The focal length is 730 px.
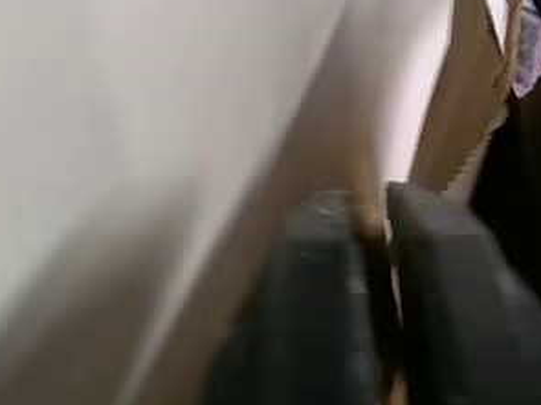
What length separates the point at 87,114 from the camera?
8.7cm

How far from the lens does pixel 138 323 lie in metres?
0.101

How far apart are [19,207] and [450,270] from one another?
4.6 centimetres

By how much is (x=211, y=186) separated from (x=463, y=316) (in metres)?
0.056

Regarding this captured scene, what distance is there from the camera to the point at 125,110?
3.69 inches

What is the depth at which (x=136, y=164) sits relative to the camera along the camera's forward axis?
0.318 feet

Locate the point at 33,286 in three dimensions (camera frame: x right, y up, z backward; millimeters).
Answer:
(-27, -9, -83)

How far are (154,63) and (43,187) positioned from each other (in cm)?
2.6

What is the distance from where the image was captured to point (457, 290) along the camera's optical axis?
0.229 feet

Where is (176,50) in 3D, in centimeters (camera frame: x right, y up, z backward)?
(-1.3, 2.2, -10.2)

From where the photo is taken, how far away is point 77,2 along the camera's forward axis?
0.276 feet

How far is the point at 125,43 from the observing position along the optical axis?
9.2cm

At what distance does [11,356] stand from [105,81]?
0.034 metres

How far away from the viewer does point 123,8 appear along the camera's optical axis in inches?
3.60

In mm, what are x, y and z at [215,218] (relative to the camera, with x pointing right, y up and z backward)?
(-9, -2, -117)

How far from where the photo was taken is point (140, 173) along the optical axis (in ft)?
0.321
